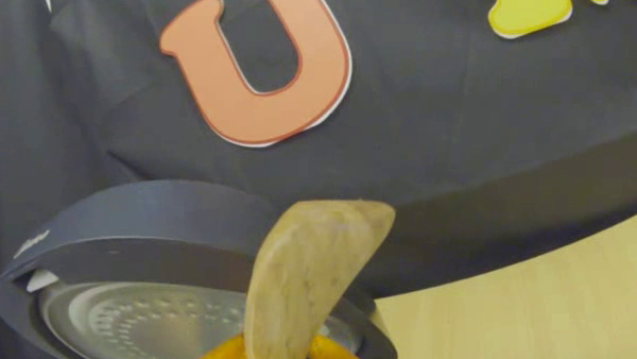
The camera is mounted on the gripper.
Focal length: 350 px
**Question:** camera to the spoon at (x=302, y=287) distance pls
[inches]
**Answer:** about 3.6 inches

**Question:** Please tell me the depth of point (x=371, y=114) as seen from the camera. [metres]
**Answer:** about 0.496 metres

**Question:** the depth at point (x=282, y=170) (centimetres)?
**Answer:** about 59.5 centimetres

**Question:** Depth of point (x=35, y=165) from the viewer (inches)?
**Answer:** about 23.4 inches

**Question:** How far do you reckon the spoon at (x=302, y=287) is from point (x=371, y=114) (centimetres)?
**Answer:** about 43.6 centimetres

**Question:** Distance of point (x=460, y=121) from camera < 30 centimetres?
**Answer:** no

